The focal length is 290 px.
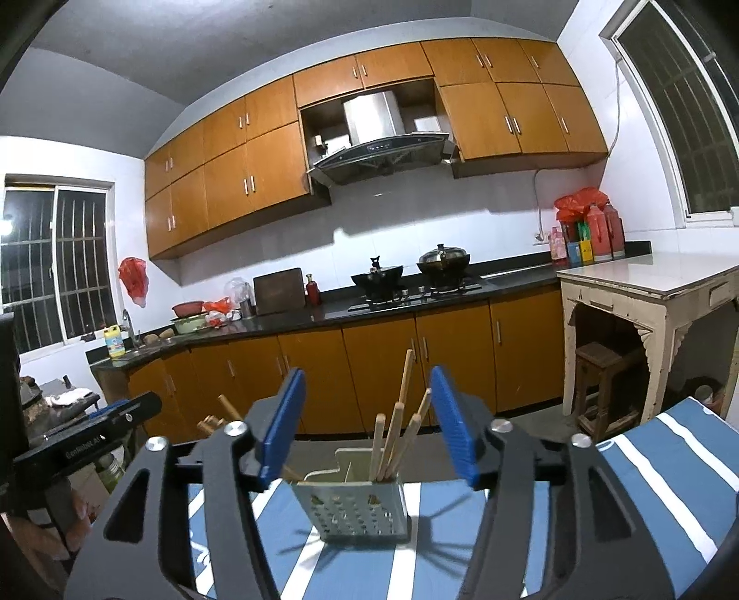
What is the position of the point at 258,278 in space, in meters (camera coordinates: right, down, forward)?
(-0.870, -0.165, 2.117)

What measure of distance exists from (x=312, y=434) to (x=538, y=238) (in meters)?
2.030

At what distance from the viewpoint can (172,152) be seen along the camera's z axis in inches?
69.63

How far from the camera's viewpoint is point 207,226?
178.4 centimetres

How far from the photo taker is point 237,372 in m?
1.648

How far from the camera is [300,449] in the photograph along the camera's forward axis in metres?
1.551

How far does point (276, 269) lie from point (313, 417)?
114.4 cm

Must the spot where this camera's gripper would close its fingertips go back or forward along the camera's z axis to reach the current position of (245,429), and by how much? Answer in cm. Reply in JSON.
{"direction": "back", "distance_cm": 4.7}

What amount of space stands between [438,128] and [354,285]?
132.8 cm

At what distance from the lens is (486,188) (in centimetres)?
177.1

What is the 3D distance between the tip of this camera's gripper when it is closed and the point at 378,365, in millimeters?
1384

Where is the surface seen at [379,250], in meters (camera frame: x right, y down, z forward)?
(0.072, -0.342, 1.962)

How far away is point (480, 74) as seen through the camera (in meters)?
1.309

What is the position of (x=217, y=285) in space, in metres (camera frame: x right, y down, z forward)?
(-1.325, -0.124, 2.243)

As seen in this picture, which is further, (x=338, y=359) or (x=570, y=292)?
(x=338, y=359)

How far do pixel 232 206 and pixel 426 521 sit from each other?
1.992 metres

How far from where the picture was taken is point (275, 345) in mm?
1565

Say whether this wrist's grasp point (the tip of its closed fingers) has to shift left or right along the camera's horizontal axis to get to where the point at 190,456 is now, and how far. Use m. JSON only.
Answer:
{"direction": "left", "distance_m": 0.061}

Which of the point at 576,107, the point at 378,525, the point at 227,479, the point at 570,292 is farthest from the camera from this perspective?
the point at 576,107

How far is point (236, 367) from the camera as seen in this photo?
1.642 meters

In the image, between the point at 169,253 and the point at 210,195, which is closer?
the point at 210,195

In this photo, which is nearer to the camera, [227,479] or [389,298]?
[227,479]

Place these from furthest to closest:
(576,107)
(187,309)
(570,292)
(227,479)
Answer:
(187,309) > (576,107) > (570,292) > (227,479)

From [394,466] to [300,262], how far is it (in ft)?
6.411

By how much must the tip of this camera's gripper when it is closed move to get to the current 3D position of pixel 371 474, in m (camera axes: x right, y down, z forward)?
(0.001, 0.145, 0.127)

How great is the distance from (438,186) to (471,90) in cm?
73.8

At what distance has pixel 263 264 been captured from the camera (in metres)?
2.137
